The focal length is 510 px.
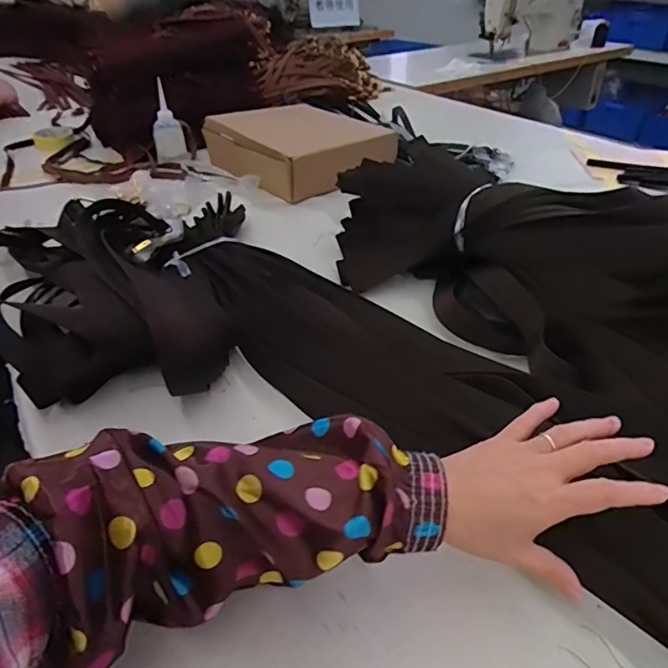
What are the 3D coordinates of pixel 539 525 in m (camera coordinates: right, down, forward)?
(0.133, 0.125, 0.332)

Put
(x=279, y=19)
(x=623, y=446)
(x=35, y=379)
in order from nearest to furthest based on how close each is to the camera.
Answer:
(x=623, y=446)
(x=35, y=379)
(x=279, y=19)

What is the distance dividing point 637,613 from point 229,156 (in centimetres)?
101.7

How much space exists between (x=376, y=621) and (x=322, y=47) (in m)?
1.519

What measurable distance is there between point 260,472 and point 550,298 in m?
0.376

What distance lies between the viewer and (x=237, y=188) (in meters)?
1.000

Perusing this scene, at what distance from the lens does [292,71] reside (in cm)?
142.6

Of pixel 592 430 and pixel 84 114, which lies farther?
pixel 84 114

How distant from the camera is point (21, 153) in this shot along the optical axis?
1.260 metres

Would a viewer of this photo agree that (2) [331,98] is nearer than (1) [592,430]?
No

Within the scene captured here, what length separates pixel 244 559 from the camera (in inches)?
12.59

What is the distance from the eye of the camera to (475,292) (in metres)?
0.602

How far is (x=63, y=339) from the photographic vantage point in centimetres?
52.0

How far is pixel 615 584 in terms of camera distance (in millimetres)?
355

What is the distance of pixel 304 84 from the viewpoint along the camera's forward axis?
1385mm

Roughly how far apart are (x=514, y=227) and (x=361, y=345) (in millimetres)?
232

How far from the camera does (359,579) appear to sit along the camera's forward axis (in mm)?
382

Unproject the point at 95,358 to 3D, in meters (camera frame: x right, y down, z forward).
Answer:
(-0.242, 0.025, 0.518)

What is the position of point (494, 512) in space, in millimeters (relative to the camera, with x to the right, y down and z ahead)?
(104, 115, 331)

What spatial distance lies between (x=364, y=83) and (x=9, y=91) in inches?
40.67

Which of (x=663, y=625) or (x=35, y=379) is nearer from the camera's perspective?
(x=663, y=625)

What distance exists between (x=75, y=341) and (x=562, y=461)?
0.456 meters

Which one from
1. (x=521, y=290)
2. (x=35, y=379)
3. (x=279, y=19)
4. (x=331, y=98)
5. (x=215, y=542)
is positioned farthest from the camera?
(x=279, y=19)
